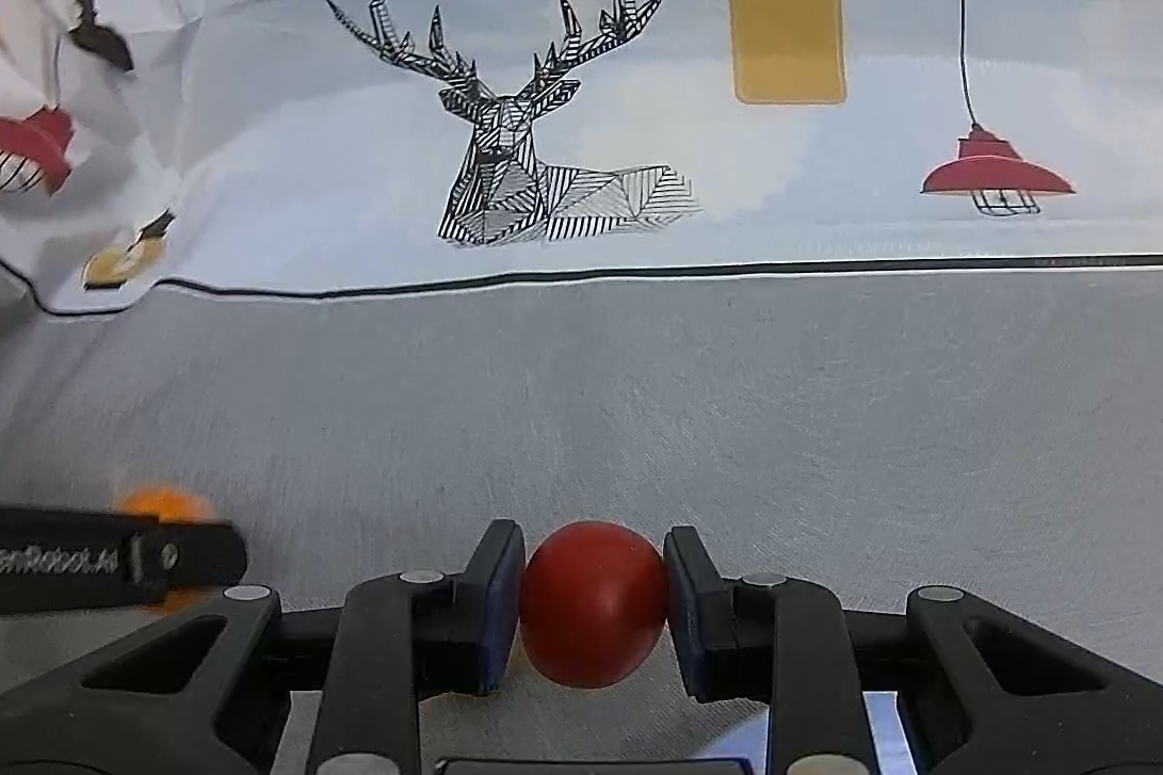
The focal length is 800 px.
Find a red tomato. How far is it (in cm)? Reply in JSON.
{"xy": [593, 592], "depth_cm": 12.8}
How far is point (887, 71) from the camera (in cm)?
39.5
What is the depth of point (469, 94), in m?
0.436
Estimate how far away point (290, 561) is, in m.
0.275
